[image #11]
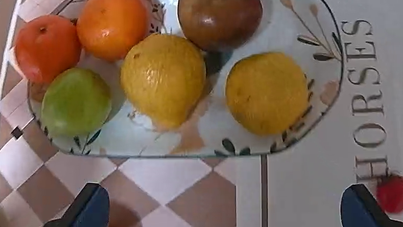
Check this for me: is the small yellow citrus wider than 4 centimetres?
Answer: yes
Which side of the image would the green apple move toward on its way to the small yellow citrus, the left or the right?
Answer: right
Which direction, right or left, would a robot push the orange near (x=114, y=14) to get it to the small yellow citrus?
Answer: right
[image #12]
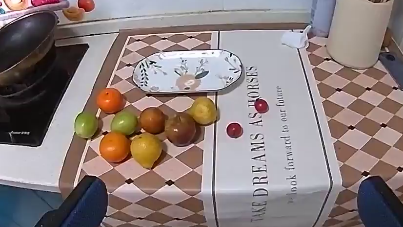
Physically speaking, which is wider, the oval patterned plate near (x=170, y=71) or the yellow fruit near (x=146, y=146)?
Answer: the oval patterned plate
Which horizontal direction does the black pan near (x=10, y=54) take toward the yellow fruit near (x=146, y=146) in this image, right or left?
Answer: right
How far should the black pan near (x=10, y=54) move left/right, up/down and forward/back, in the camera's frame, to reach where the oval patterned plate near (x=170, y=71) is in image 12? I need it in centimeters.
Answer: right: 53.8 centimetres, down: 6.6 centimetres and forward: 1.9 centimetres
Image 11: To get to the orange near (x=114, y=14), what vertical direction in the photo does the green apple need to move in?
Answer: up
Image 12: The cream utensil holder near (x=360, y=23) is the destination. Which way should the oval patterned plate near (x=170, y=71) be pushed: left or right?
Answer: right
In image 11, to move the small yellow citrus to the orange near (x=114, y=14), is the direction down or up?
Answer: up
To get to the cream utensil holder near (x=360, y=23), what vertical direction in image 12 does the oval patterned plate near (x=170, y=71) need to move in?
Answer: up
